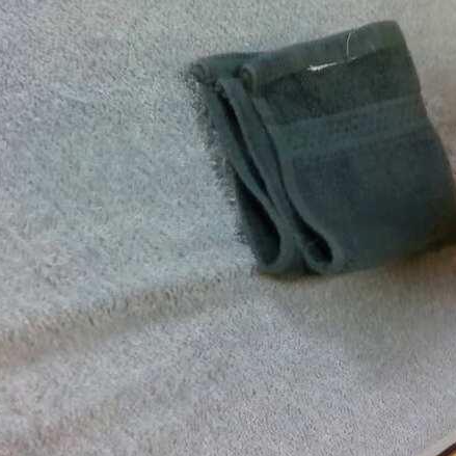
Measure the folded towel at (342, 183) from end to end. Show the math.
Physical size: about 14.5 cm
Edges: (296, 44), (370, 266)
Size in pixels = sqrt((370 - 296)^2 + (266 - 44)^2) = 234 px
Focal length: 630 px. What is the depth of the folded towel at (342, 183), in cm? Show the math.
Distance = focal length * physical size / size in pixels = 630 * 14.5 / 234 = 39.0 cm
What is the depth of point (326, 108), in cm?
38.9
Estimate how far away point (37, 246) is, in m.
0.285
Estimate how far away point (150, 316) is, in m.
0.305
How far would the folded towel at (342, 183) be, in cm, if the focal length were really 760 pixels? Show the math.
Distance = focal length * physical size / size in pixels = 760 * 14.5 / 234 = 47.1 cm
